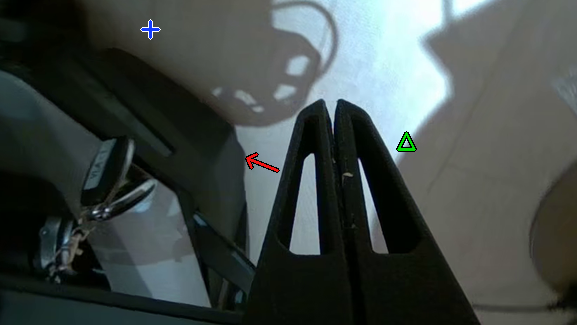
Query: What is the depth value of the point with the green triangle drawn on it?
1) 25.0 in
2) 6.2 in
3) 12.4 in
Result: 1)
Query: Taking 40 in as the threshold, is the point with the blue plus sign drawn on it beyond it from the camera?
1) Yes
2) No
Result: 2)
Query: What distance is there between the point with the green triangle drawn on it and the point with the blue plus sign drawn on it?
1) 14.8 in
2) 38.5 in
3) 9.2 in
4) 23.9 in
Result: 1)
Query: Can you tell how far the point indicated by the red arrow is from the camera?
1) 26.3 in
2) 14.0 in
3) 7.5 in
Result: 1)
